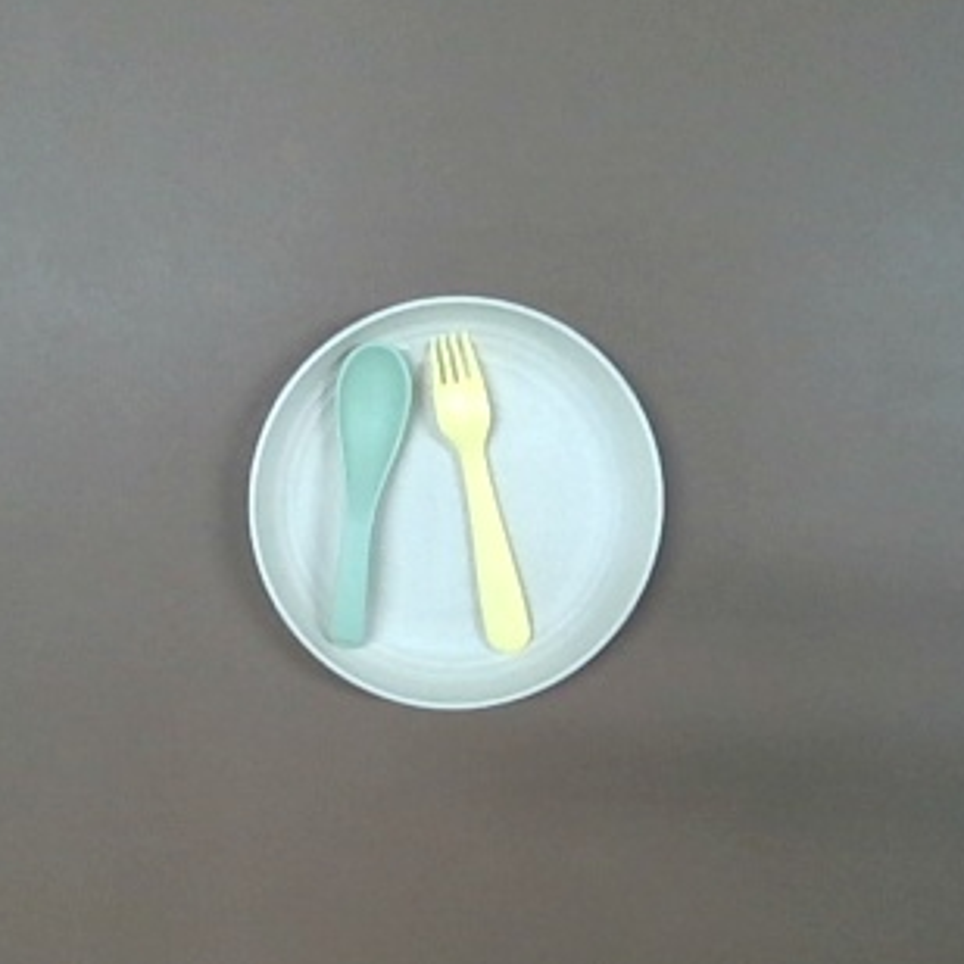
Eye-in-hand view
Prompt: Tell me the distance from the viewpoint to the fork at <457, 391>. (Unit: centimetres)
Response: 58.6

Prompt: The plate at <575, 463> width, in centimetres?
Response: 20.2

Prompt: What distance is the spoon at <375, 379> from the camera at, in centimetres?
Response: 58.3

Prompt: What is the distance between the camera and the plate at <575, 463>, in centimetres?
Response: 59.8

